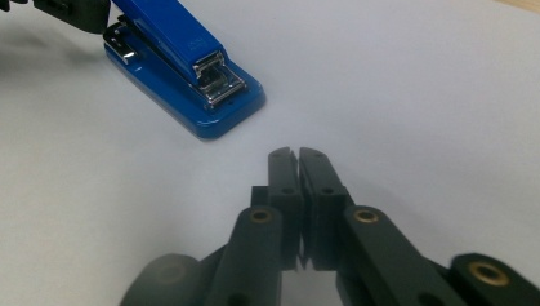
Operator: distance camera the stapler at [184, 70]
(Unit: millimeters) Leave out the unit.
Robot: 151
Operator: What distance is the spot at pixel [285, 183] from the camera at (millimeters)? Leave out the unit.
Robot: 81
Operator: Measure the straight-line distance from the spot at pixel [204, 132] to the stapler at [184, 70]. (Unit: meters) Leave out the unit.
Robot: 0.035
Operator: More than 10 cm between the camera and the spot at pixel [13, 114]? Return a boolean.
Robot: True
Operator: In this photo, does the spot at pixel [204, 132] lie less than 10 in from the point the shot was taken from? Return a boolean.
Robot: True
